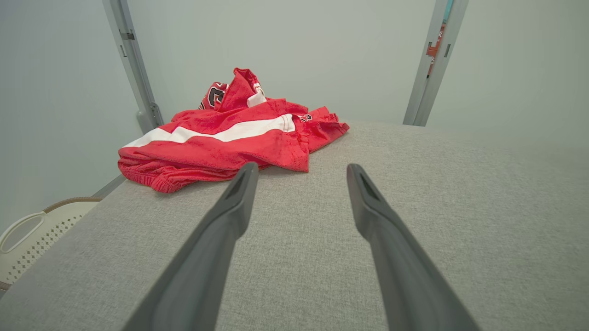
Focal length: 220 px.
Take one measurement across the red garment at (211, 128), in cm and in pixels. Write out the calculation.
Physical size ≈ 32.7 cm
Endpoints: (133, 141), (328, 111)
Apparent size = √((328 - 133)² + (141 - 111)²) = 197 px
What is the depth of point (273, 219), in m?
0.241
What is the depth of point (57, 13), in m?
0.515
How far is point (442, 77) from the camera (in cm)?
66.6
